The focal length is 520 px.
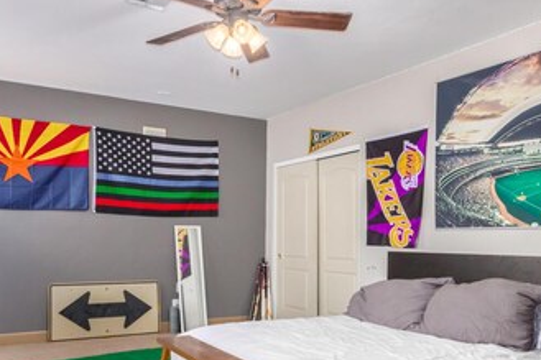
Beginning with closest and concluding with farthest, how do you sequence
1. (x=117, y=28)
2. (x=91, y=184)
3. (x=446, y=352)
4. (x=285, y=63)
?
(x=446, y=352)
(x=117, y=28)
(x=285, y=63)
(x=91, y=184)

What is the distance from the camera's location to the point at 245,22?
291cm

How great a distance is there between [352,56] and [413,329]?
222 centimetres

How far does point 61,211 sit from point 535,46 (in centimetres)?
443

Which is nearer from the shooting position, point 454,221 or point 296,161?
point 454,221

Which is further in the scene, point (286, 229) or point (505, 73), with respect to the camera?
point (286, 229)

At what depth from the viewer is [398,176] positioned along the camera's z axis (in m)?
4.71

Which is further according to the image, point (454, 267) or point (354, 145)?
point (354, 145)

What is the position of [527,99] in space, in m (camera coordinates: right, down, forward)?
(1.79, -0.56, 3.86)

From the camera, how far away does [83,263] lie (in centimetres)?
533

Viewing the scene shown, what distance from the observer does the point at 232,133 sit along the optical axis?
648cm

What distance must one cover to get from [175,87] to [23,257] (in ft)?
7.51

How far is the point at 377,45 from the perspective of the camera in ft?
13.8

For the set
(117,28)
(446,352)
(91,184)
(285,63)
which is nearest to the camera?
(446,352)

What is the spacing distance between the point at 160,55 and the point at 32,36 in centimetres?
101

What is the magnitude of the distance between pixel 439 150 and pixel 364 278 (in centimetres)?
143

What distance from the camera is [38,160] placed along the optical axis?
5.13 m

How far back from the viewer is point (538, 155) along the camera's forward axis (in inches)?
148

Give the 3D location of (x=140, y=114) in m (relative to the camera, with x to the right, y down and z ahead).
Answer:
(-1.48, -0.74, 5.80)

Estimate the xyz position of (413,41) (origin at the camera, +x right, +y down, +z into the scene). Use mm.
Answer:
(1084, -1060, 4154)

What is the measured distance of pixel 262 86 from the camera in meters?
5.28

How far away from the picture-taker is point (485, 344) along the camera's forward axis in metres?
3.29

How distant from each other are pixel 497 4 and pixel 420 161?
4.63ft
